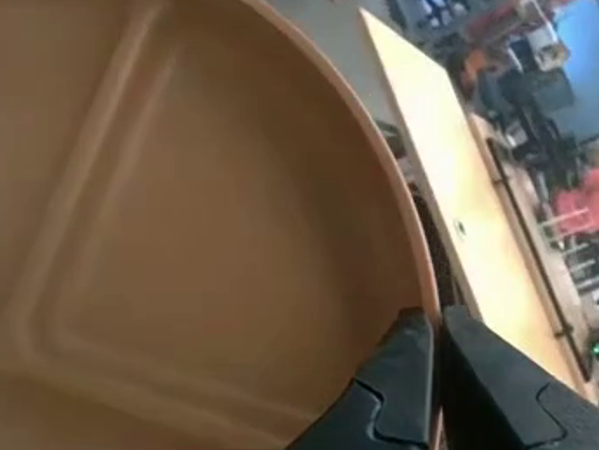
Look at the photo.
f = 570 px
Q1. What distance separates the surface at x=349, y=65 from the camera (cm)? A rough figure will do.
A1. It's 343 cm away.

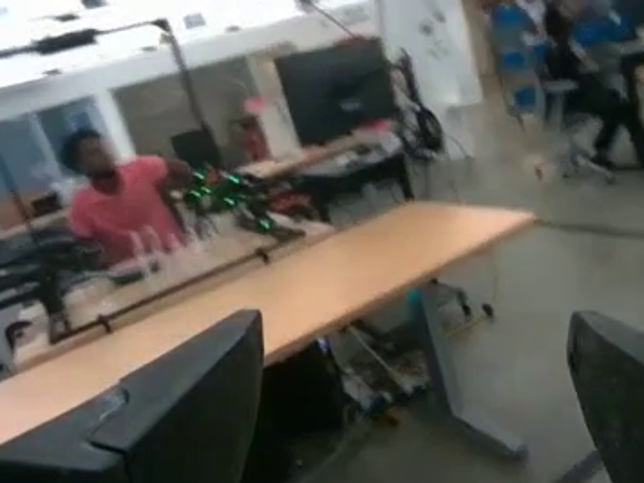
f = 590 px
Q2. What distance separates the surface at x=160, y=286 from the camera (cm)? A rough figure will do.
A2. It's 218 cm away.

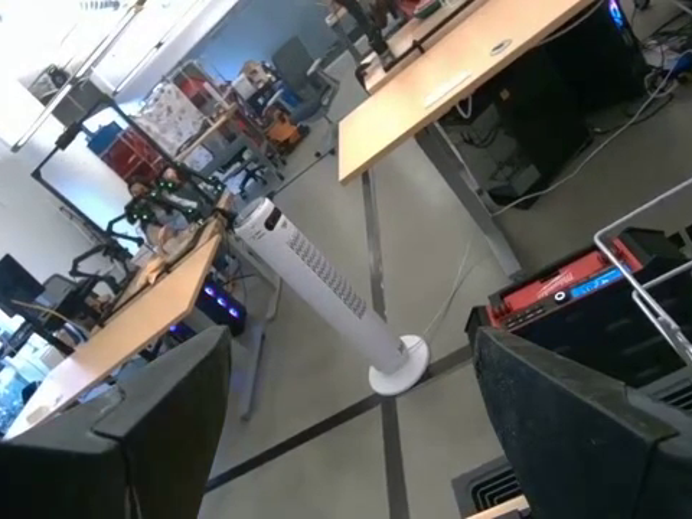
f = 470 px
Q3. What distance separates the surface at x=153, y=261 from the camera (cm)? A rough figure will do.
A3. It's 305 cm away.

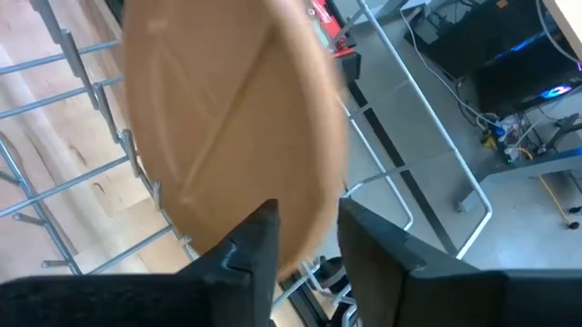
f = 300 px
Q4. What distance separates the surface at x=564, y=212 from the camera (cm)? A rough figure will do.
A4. It's 201 cm away.

